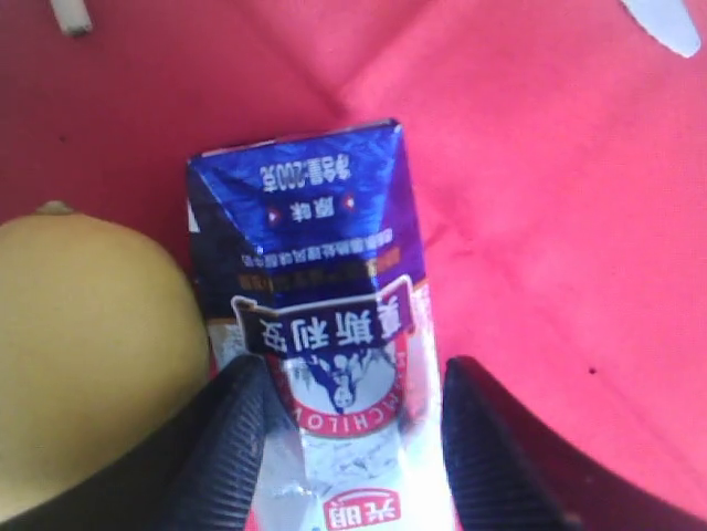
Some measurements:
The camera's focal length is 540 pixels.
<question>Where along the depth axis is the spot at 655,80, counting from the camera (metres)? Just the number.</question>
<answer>0.17</answer>
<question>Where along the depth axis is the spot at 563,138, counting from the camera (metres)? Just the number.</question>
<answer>0.17</answer>
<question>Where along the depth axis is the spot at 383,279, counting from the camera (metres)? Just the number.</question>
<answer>0.12</answer>
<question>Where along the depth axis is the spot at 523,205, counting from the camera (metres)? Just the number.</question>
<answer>0.17</answer>
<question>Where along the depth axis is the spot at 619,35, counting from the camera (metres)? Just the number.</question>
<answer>0.17</answer>
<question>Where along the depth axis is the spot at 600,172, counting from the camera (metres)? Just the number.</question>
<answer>0.17</answer>
